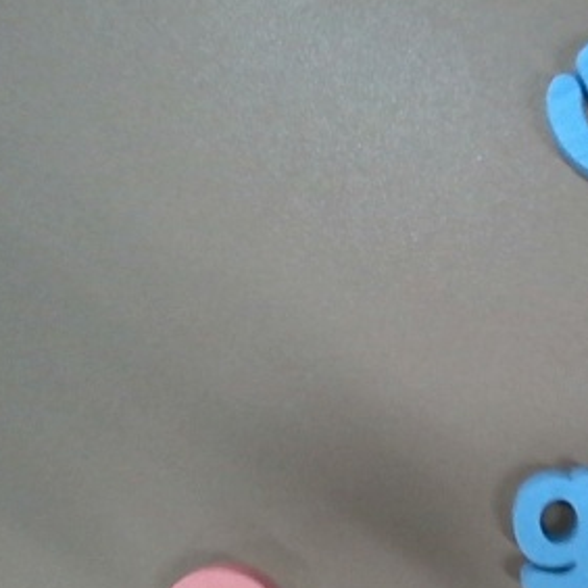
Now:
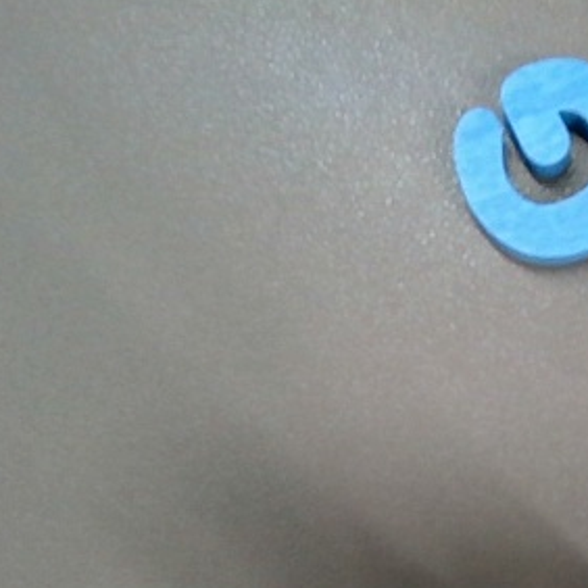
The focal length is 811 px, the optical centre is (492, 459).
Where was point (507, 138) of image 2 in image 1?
[583, 94]
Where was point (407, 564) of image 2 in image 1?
[533, 407]
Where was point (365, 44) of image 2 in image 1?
[473, 34]
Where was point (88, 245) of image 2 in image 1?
[284, 199]
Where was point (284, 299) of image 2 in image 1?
[430, 225]
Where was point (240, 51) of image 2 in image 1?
[383, 47]
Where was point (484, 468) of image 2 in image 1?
[582, 332]
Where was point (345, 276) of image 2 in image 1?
[472, 204]
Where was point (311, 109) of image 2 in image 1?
[438, 85]
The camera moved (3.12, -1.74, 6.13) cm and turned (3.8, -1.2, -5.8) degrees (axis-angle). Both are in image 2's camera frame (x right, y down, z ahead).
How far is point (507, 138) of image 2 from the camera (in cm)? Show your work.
In image 1: (583, 94)
Lens distortion: small
With the camera's turn undone = (583, 94) rotated by (-3.8, 1.2, 5.8) degrees = (631, 167)
Shift in x = 631 - 507 = 124 px
Pixels from centre = 631 - 492 = 139 px
Depth = (focal length * move right - pixels from centre * move ahead) / shift = (811 * 3.12 - 139 * 6.13) / 124 = (2530.32 - 852.07) / 124 = 1678.25 / 124 = 13.5 cm
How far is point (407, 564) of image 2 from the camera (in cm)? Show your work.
In image 1: (533, 407)
Lens distortion: small
With the camera's turn undone = (533, 407) rotated by (-3.8, 1.2, 5.8) degrees = (552, 466)
Shift in x = 552 - 407 = 145 px
Pixels from centre = 552 - 492 = 60 px
Depth = (focal length * move right - pixels from centre * move ahead) / shift = (811 * 3.12 - 60 * 6.13) / 145 = (2530.32 - 367.8) / 145 = 2162.52 / 145 = 14.9 cm
